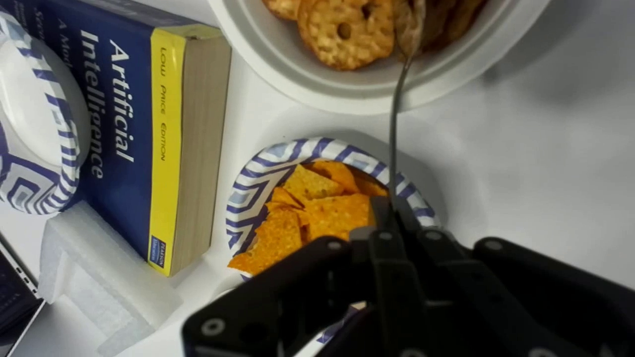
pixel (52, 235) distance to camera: 27.3 centimeters
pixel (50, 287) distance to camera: 37.0 centimeters
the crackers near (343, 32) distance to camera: 17.4 centimeters
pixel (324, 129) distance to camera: 23.9 centimeters
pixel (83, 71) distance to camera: 24.8 centimeters
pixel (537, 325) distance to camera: 7.7 centimeters
